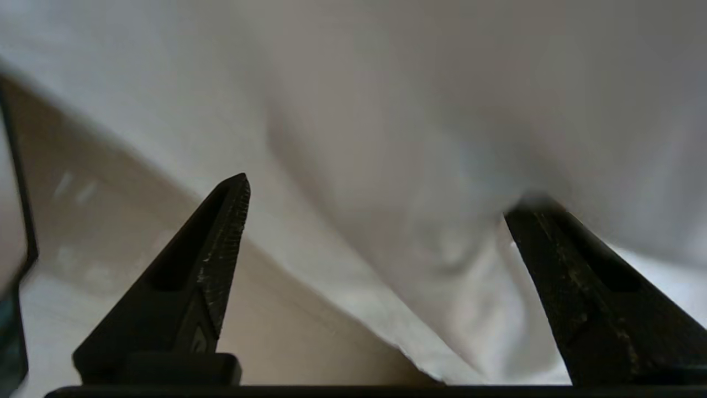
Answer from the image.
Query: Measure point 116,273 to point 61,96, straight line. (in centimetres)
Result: distance from point 116,273 to point 61,96 is roughly 43.0 cm
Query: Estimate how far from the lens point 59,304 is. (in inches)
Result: Point 59,304 lies at roughly 21.3 in from the camera.
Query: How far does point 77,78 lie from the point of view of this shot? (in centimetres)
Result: From where the picture was taken, point 77,78 is about 21.2 cm away.
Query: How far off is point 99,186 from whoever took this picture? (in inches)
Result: From where the picture was taken, point 99,186 is about 21.2 in away.
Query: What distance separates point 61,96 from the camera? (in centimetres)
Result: Point 61,96 lies at roughly 23.3 cm from the camera.
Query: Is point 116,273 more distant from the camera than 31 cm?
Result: yes
